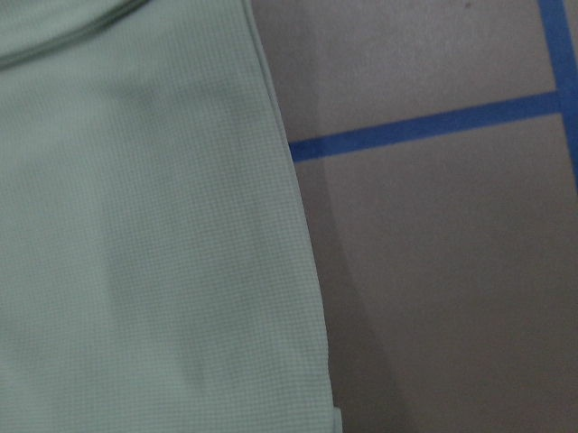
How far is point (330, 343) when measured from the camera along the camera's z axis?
0.631ft

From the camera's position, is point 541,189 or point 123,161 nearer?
point 541,189

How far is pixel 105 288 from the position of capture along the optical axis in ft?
0.665

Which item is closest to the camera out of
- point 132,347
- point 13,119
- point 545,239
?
point 545,239

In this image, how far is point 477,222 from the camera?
0.185m

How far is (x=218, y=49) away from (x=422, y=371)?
6.90 inches

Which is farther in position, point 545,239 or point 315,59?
point 315,59

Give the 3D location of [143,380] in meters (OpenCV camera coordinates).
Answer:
(-0.070, 0.078, 0.198)

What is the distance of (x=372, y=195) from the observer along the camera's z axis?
19.3cm

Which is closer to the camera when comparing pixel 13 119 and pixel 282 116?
pixel 282 116

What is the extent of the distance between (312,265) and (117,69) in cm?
13.9

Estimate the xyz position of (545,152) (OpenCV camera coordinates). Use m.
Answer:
(0.111, -0.027, 0.181)

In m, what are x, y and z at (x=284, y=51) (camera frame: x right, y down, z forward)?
(-0.003, -0.080, 0.204)

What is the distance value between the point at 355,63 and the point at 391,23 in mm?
25

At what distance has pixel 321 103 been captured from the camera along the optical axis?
200mm

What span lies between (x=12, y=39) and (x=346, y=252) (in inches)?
8.55

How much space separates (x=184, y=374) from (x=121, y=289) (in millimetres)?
51

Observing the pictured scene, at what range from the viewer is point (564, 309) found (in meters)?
0.177

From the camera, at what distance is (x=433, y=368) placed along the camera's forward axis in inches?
7.27

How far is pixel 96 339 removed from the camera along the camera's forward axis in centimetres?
20.4

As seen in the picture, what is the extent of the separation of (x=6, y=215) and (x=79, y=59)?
90mm

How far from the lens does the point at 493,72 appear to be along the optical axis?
187mm

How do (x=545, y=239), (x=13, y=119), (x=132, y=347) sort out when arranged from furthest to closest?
(x=13, y=119) → (x=132, y=347) → (x=545, y=239)
